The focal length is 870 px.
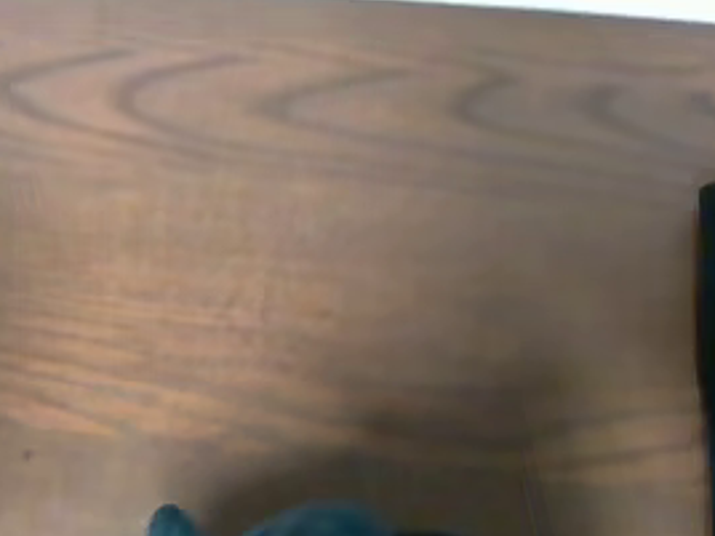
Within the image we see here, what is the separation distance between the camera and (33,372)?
1.772 ft

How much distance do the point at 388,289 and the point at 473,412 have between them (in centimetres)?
9.7

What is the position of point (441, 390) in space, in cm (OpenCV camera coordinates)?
(5.2, 7.7, 53.4)

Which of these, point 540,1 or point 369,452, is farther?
point 540,1

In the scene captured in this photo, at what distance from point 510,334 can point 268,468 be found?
174 mm

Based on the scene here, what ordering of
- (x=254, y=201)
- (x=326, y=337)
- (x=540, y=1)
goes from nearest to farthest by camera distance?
(x=326, y=337) → (x=254, y=201) → (x=540, y=1)

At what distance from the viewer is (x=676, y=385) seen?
21.02 inches

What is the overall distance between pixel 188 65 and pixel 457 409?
0.32m

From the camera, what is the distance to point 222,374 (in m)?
0.54

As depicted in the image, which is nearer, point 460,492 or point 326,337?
point 460,492

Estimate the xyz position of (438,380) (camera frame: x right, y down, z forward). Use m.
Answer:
(0.050, 0.070, 0.536)

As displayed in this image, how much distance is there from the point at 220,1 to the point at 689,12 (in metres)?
0.34

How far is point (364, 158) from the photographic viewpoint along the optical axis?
1.988ft

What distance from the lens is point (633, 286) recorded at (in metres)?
0.56

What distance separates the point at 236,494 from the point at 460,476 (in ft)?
0.44

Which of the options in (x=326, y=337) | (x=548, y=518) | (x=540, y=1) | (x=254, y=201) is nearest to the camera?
(x=548, y=518)

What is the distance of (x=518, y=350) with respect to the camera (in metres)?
0.55

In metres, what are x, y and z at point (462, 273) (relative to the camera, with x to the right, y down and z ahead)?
(0.068, 0.005, 0.568)

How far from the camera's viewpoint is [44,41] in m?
0.65

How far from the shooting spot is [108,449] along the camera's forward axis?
51.8cm

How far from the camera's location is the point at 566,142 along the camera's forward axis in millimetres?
610

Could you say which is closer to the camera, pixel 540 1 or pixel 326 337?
pixel 326 337

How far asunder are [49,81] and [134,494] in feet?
1.02
